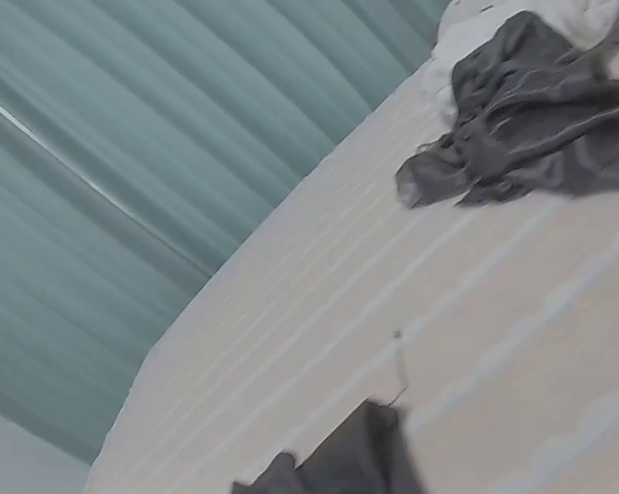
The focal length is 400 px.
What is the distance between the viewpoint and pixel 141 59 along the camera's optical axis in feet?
5.079

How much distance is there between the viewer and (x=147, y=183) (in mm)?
1714

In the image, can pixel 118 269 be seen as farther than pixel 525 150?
Yes

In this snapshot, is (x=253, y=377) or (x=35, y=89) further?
(x=35, y=89)

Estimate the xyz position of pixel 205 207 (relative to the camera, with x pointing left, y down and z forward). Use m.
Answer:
(0.447, -0.178, 1.758)

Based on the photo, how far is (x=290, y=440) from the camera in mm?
318

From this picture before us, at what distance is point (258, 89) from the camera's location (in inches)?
63.58

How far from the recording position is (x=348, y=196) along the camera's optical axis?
739 mm

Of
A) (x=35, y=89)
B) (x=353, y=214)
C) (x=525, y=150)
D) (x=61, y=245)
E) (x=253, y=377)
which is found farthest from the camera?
(x=61, y=245)

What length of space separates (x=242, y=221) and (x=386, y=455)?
1.628 meters

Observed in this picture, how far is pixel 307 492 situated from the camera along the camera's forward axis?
0.219 meters

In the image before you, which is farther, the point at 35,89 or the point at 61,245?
the point at 61,245

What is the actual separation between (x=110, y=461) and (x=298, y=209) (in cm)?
80.3

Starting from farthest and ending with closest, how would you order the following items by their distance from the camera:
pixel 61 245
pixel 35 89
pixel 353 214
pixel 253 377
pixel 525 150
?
pixel 61 245
pixel 35 89
pixel 353 214
pixel 253 377
pixel 525 150

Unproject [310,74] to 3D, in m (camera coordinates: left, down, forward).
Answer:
(0.008, -0.689, 1.606)

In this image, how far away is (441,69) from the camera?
45.2 cm

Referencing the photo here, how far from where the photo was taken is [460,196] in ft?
1.294

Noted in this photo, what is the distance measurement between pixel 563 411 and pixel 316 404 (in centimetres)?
21.8

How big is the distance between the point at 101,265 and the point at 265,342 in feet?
5.160

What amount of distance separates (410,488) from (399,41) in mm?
1735

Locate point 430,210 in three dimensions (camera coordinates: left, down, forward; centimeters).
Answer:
(-12.9, -4.3, 42.9)

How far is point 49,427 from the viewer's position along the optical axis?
209.2cm

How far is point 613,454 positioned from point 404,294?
23.3cm
